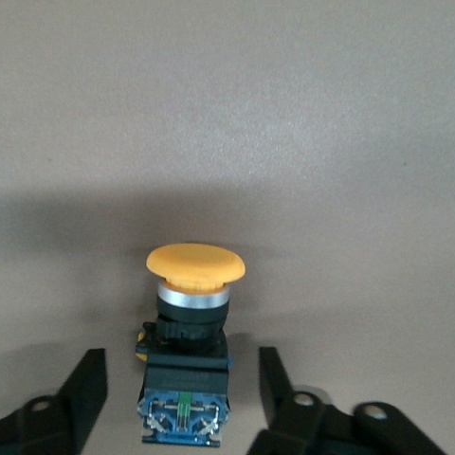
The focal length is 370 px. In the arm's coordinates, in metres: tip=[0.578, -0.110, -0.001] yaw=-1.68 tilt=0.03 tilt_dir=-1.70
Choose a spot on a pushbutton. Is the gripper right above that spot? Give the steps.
Pushbutton: pixel (190, 354)
Going straight down, the gripper lands at: (181, 362)
Gap right in the image ≈ 0.004 m
Gap up in the image ≈ 0.013 m
Image right, in the arm's axes = (cos(yaw), sin(yaw)) = (cos(-1.68), sin(-1.68)) = (-0.109, -0.994)
Image up, in the arm's axes = (-sin(yaw), cos(yaw)) = (0.994, -0.109)
Move = gap right * image right + gap up * image up = 0.004 * (-0.109, -0.994) + 0.013 * (0.994, -0.109) = (0.012, -0.005) m
New position = tip + move = (0.578, -0.110) + (0.012, -0.005) = (0.590, -0.115) m
Distance to move = sqrt(0.012^2 + (-0.005)^2) = 0.013 m
Lined up (within 0.02 m)? 0.013 < 0.02, so yes
